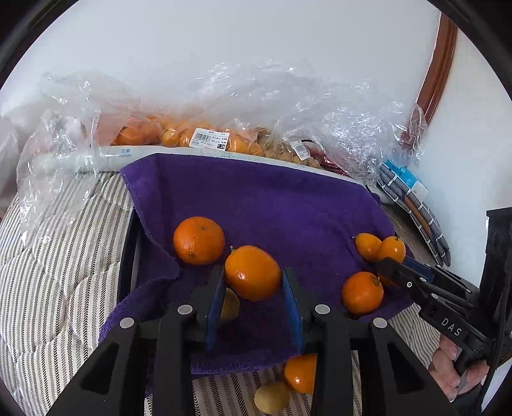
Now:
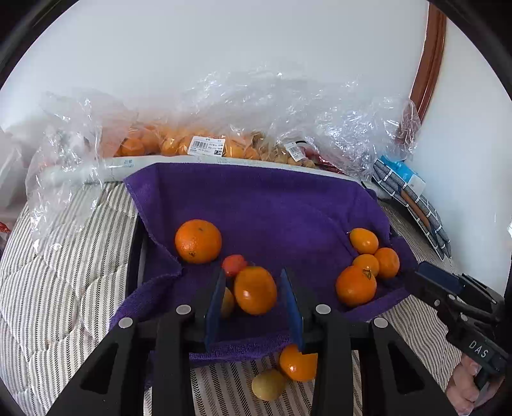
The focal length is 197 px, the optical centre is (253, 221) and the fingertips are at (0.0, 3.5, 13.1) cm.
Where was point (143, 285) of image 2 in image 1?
[137, 288]
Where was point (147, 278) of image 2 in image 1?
[142, 280]
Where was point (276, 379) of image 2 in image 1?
[280, 391]
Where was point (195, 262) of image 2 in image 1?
[194, 263]
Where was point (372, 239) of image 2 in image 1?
[377, 245]
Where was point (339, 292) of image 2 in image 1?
[345, 299]
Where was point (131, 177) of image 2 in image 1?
[128, 168]
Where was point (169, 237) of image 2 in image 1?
[166, 235]
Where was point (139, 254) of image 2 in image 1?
[133, 253]
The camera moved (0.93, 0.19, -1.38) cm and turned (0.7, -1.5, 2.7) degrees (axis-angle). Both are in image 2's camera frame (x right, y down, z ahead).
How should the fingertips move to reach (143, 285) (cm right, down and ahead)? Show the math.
Same point in image 1: (137, 288)
Lens distortion: too large to triangulate
Estimated depth ≈ 11.8 cm
Right of the camera ≈ -7.7 cm
Down from the camera ≈ 4.5 cm
Offset = (right, down, depth) − fingertips = (-7.7, 4.5, 11.8) − (0.0, 3.5, 13.1) = (-7.7, 1.0, -1.3) cm
Between the fingers? no
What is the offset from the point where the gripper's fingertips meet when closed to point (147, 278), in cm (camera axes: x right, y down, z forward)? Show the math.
Same point in image 1: (142, 280)
Lens distortion: too large to triangulate
Estimated depth ≈ 13.4 cm
Right of the camera ≈ -8.3 cm
Down from the camera ≈ 4.4 cm
Offset = (right, down, depth) − fingertips = (-8.3, 4.4, 13.4) − (0.0, 3.5, 13.1) = (-8.3, 0.9, 0.3) cm
Between the fingers? no
